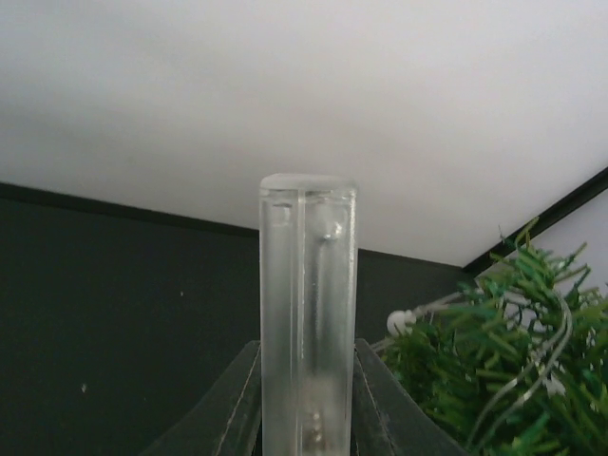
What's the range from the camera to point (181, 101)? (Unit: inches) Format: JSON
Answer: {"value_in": 14.6}
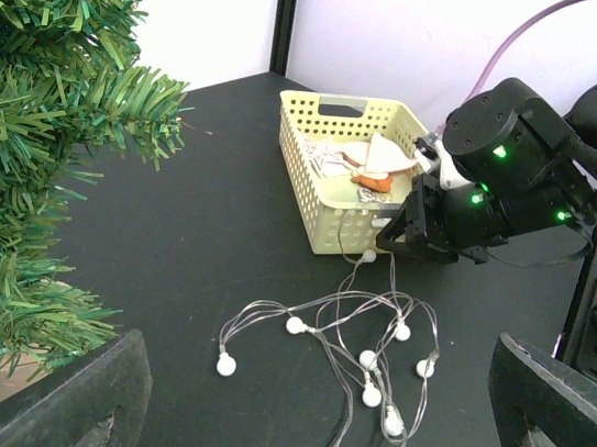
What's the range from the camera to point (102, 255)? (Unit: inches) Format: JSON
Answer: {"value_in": 17.7}
